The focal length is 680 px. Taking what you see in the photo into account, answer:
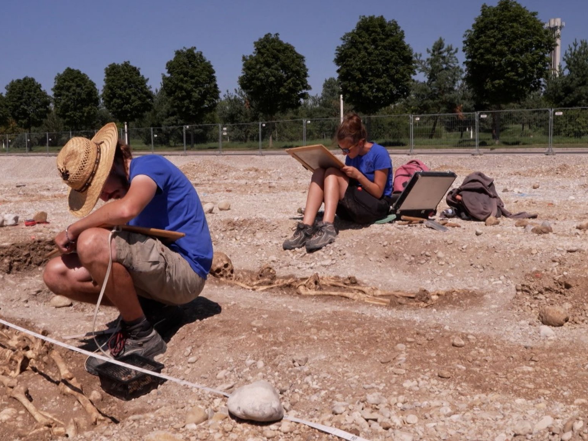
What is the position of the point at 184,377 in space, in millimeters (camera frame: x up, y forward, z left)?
(-935, 4023, 654)

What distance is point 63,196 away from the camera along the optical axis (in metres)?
12.8

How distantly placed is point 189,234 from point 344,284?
6.53ft

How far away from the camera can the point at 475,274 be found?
6.07 meters

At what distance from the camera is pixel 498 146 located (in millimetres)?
23188

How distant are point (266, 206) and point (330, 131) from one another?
1663 centimetres

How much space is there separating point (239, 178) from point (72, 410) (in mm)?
14593

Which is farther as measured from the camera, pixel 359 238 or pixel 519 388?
pixel 359 238

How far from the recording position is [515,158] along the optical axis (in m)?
19.5

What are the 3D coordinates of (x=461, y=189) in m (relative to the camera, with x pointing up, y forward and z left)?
(0.36, 7.92, -1.95)

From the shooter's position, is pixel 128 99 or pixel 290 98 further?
pixel 128 99

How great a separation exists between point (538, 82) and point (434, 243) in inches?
834

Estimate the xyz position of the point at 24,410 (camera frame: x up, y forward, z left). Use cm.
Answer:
(-109, 385, 155)

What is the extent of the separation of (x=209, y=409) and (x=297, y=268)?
3.24 meters

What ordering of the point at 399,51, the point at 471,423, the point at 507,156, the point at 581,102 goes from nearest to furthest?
the point at 471,423 → the point at 507,156 → the point at 399,51 → the point at 581,102

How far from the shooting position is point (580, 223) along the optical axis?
7.38 meters

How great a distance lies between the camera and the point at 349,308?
208 inches

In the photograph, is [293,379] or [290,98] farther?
[290,98]

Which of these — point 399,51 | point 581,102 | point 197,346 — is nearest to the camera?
point 197,346

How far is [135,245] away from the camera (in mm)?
3980

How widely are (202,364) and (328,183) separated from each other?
129 inches

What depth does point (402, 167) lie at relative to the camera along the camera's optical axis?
27.3 ft

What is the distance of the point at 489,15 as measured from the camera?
83.1 feet
